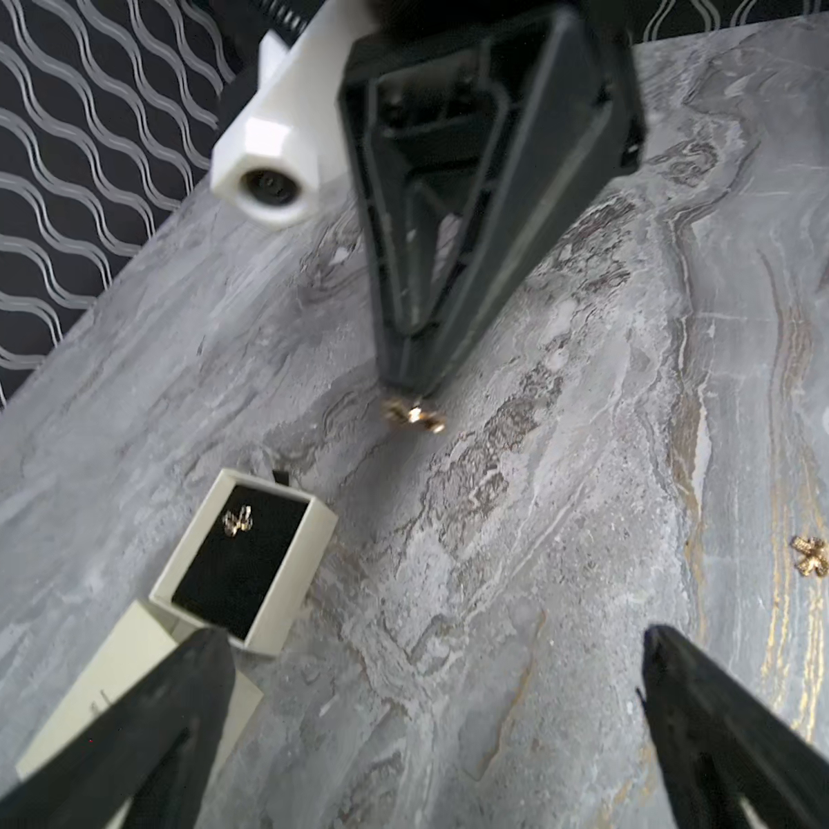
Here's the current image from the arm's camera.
- Scanning the photo from its left edge to its right, does the centre come before or after the loose earring at (810, 556)?
- Before
- To push the loose earring at (810, 556) toward the stored earring at (237, 521), which side of the loose earring at (810, 556) does my hand go on, right or left, from the camera's view?
- Right
